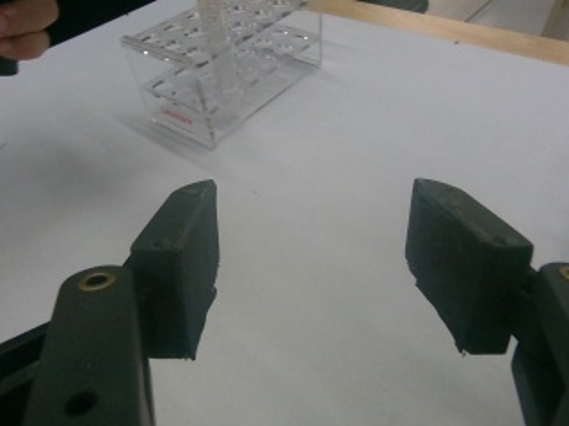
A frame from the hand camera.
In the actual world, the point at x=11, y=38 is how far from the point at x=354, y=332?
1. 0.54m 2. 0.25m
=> 2
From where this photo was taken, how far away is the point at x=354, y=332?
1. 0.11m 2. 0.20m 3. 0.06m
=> 2
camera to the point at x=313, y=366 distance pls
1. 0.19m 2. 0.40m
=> 1
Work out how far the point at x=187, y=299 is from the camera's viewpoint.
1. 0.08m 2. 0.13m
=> 1
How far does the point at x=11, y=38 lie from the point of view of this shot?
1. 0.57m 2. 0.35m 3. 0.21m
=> 3
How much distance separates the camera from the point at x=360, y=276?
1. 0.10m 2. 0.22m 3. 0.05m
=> 2
